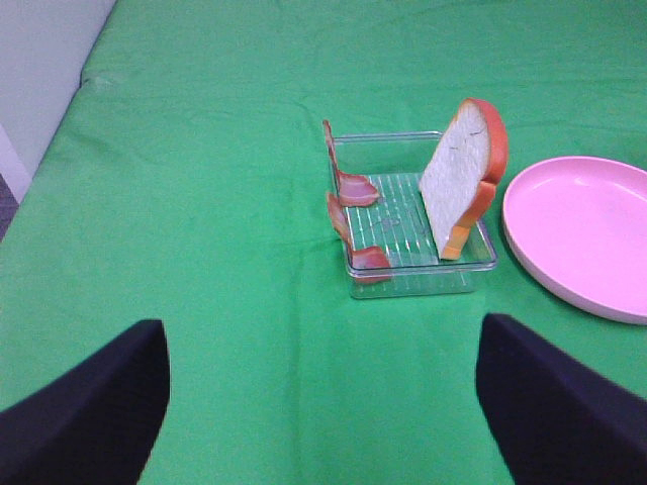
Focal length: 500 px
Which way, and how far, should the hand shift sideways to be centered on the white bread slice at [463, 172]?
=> It comes to 13.5cm to the right.
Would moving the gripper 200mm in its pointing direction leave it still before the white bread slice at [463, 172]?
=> Yes
